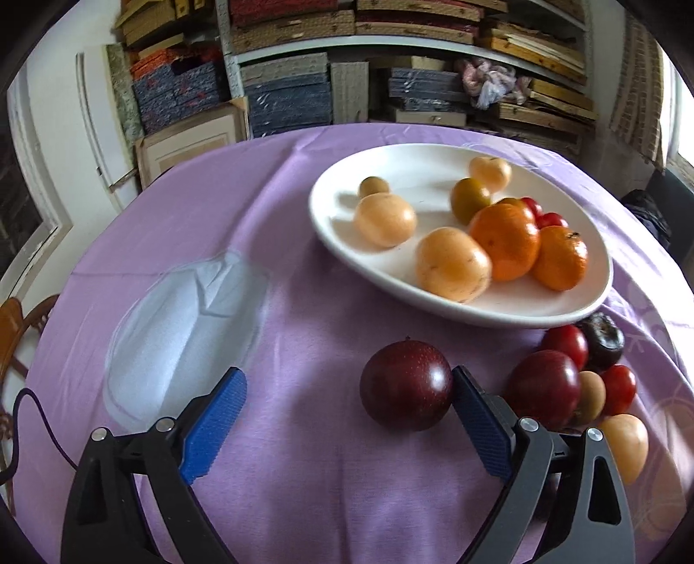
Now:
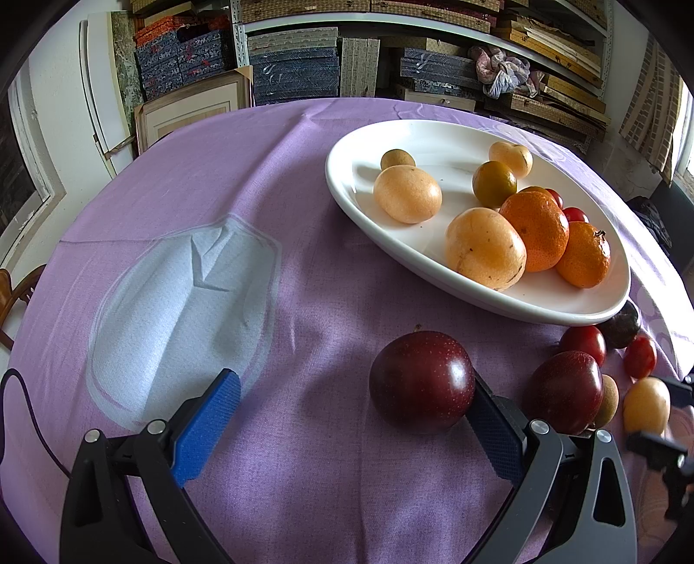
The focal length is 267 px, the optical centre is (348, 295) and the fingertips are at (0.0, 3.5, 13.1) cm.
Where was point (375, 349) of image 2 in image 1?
[357, 362]
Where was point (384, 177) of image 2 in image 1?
[361, 206]
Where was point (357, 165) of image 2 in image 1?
[339, 195]
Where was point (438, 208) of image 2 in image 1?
[413, 230]
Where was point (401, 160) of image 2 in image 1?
[377, 188]
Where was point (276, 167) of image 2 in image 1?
[269, 201]
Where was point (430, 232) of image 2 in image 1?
[405, 253]
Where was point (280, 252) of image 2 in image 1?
[271, 280]
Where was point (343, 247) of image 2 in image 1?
[328, 273]
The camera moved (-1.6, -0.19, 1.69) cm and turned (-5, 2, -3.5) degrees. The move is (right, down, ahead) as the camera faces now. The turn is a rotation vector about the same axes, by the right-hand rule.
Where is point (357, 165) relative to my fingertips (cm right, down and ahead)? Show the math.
Same point in image 1: (339, 195)
Lens distortion: small
Without the rotation = (339, 195) rotated by (5, -2, 3.5) degrees = (336, 167)
Parallax in x = 336 - 357 = -21 px
Pixels from centre = 336 - 348 = -12 px
Depth = (focal length × move right - pixels from centre × move ahead) / parallax = (267 × (-1.6) - (-12) × 1.69) / (-21) = (-427.2 - (-20.28)) / (-21) = -406.92 / (-21) = 19.4 cm
Right of the camera ≈ 0.7 cm
Down from the camera ≈ -10.2 cm
Offset = (right, down, depth) - fingertips = (0.7, -10.2, 19.4) - (0.0, 3.5, 13.1) = (0.7, -13.7, 6.3) cm
Between the fingers? no
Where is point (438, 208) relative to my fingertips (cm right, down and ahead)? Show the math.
Same point in image 1: (413, 230)
Lens distortion: too large to triangulate
Depth ≈ 15.8 cm
Right of the camera ≈ 5.8 cm
Down from the camera ≈ -5.5 cm
Offset = (right, down, depth) - fingertips = (5.8, -5.5, 15.8) - (0.0, 3.5, 13.1) = (5.8, -9.0, 2.7) cm
Between the fingers? no
